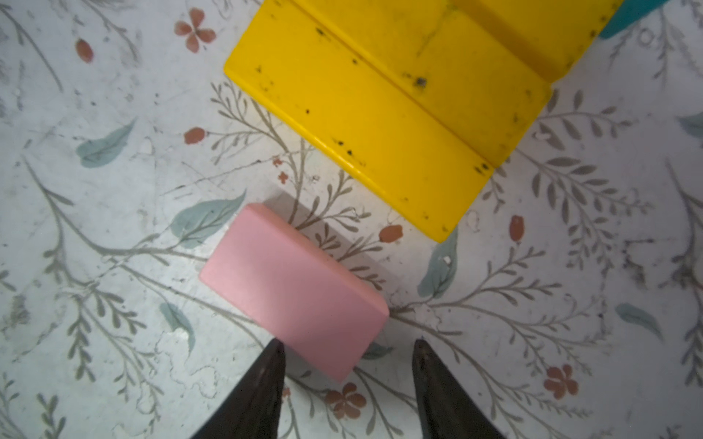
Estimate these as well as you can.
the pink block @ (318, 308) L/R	Left
